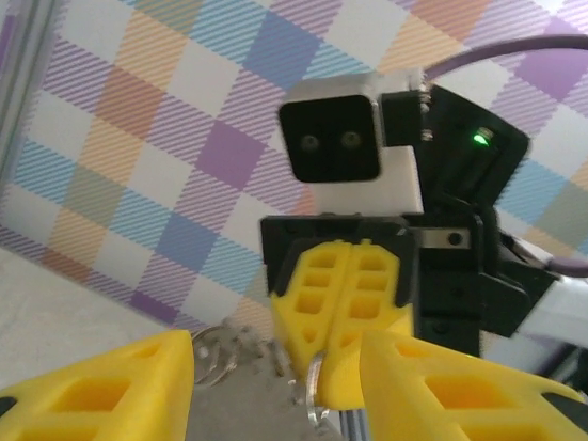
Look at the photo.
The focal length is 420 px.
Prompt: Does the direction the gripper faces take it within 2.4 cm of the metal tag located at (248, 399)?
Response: No.

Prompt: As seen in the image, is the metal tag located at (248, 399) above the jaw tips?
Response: No.

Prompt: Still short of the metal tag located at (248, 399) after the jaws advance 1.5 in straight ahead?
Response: No.

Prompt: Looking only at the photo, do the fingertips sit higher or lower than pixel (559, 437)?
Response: Higher.

